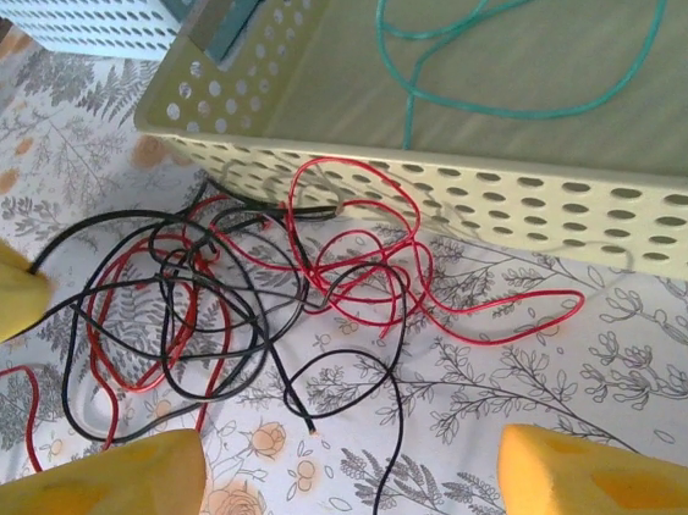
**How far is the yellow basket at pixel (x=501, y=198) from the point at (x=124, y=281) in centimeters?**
~25.7 cm.

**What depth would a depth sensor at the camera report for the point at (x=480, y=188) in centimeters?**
~18.2 cm.

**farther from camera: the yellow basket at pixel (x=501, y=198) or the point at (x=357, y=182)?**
The point at (x=357, y=182).

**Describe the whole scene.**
A messy tangle of red and black cables is spread over a white cloth printed with flowers and leafy branches. Behind it is a pale yellow basket with holes in its sides and a green cable inside, and part of a light blue perforated container shows at the top left. Yellow-orange gripper fingers reach in at the bottom corners, and another yellow object is at the left edge.

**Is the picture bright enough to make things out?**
Yes, it is brightly lit.

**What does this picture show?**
Tangled red and black cables lie on a floral-patterned cloth beside a pale yellow plastic basket with a green cable in it.

